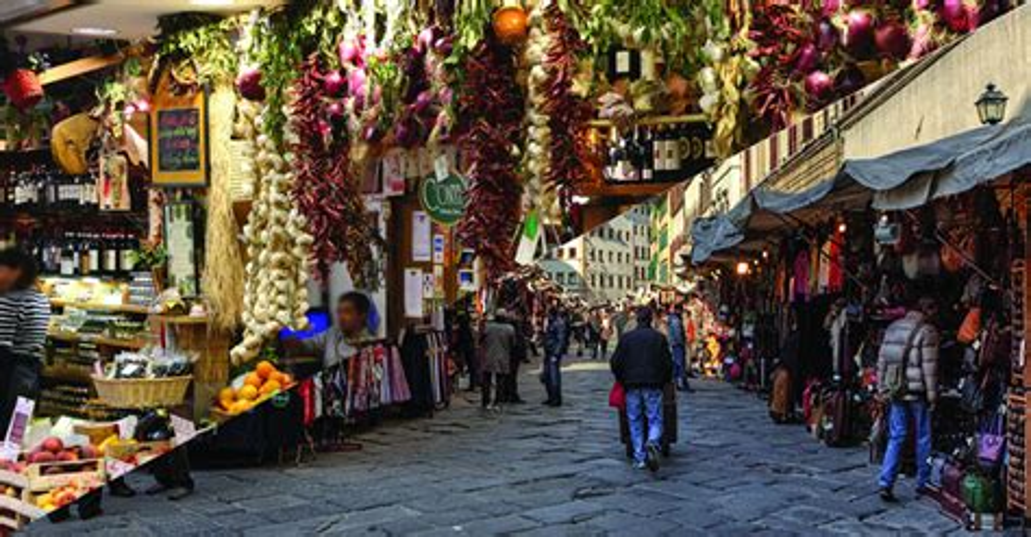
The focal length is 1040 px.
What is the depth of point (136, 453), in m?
2.92
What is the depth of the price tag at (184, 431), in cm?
300.6
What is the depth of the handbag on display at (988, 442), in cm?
638.3
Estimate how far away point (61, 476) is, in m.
2.87
